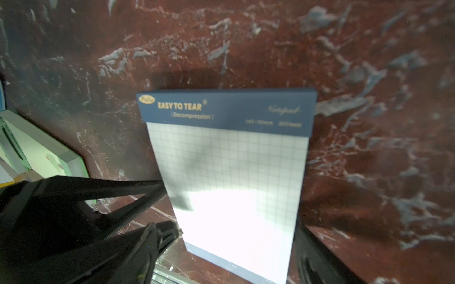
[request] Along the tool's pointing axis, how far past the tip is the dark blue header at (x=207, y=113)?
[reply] 1.3 centimeters.
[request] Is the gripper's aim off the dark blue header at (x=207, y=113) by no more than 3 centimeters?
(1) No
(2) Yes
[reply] 1
